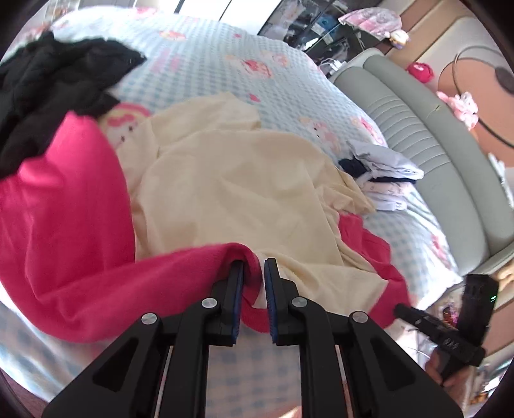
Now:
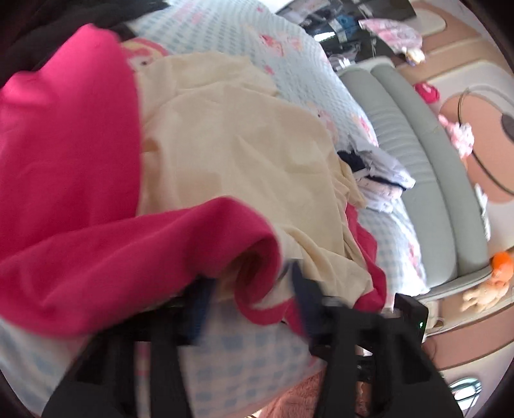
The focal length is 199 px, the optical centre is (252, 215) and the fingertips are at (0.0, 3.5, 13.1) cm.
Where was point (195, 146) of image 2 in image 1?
[173, 202]
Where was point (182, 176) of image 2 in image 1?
[167, 228]
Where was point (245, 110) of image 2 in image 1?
[223, 152]
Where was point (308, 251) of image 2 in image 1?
[292, 270]
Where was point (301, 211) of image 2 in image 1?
[292, 234]
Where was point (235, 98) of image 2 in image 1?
[211, 143]
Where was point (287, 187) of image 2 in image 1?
[276, 214]
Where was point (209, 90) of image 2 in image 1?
[185, 144]
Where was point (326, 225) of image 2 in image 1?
[318, 241]
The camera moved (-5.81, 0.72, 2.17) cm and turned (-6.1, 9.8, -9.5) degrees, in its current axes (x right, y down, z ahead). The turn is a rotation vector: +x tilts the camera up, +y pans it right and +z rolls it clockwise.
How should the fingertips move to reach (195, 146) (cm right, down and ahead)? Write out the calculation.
Same point in image 1: (173, 202)
Lens distortion: small
Corrected for the turn = (173, 202) rotated by (6.1, -9.8, 9.5) degrees = (134, 161)
Parallax in x = 134 - 195 = -61 px
Pixels from centre = 134 - 252 = -118 px
Depth = (focal length × move right - pixels from centre × move ahead) / parallax = (199 × (-5.81) - (-118) × 2.17) / (-61) = (-1156.19 - (-256.06)) / (-61) = -900.13 / (-61) = 14.8 cm
Right of the camera ≈ -4.6 cm
Down from the camera ≈ -5.5 cm
From the fingertips = (right, down, depth) - fingertips = (-4.6, -5.5, 14.8) - (0.0, 3.5, 13.1) = (-4.6, -9.0, 1.7) cm
Would the fingertips close on that exact spot? no
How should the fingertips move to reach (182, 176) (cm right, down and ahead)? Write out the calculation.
Same point in image 1: (167, 228)
Lens distortion: too large to triangulate
Depth ≈ 13.1 cm
Right of the camera ≈ -4.9 cm
Down from the camera ≈ -2.7 cm
From the fingertips = (right, down, depth) - fingertips = (-4.9, -2.7, 13.1) - (0.0, 3.5, 13.1) = (-4.9, -6.2, 0.0) cm
Would the fingertips close on that exact spot? no
